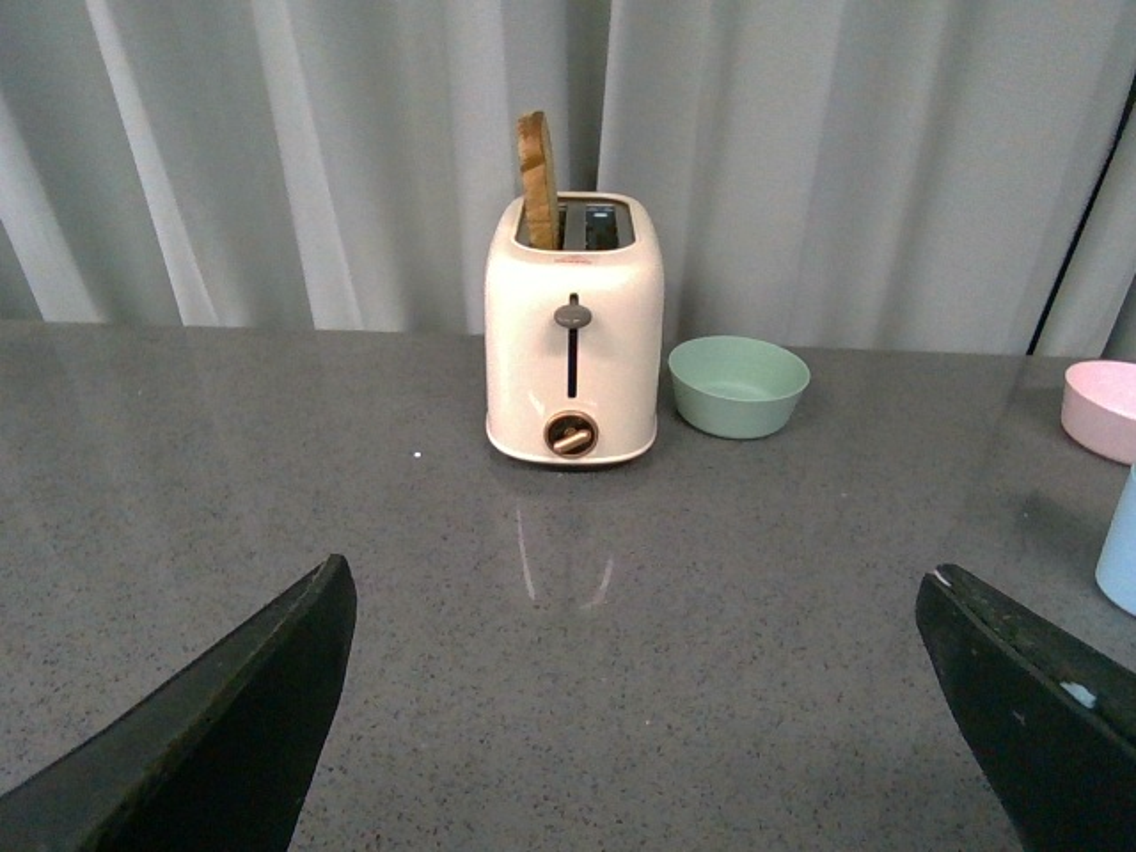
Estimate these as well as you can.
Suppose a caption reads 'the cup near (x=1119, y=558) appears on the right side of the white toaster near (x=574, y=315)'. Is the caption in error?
No.

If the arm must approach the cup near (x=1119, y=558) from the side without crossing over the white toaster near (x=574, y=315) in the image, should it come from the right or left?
Right.

